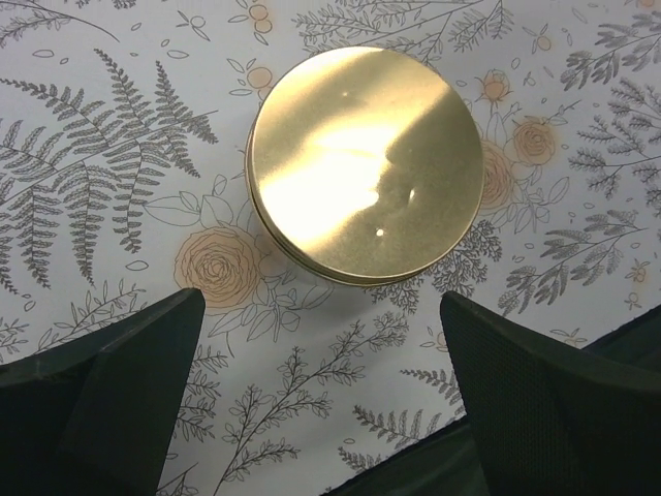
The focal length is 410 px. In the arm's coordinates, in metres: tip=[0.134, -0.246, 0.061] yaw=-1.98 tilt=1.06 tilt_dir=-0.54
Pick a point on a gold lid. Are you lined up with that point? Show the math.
Gold lid: pixel (366, 169)
Where the gripper would land if lowered straight down: (298, 305)
Gap right in the picture ≈ 0.010 m
Gap up in the picture ≈ 0.042 m
Picture right, in the arm's axes = (cos(yaw), sin(yaw)) = (cos(-1.98), sin(-1.98)) = (-0.398, -0.917)
Picture up, in the arm's axes = (-sin(yaw), cos(yaw)) = (0.917, -0.398)
Move = gap right * picture right + gap up * picture up = 0.010 * (-0.398, -0.917) + 0.042 * (0.917, -0.398) = (0.035, -0.026) m
New position = tip + move = (0.134, -0.246) + (0.035, -0.026) = (0.169, -0.272) m
Distance to move = sqrt(0.035^2 + (-0.026)^2) = 0.044 m
Lined up (within 0.02 m)? 0.044 >= 0.02, so no
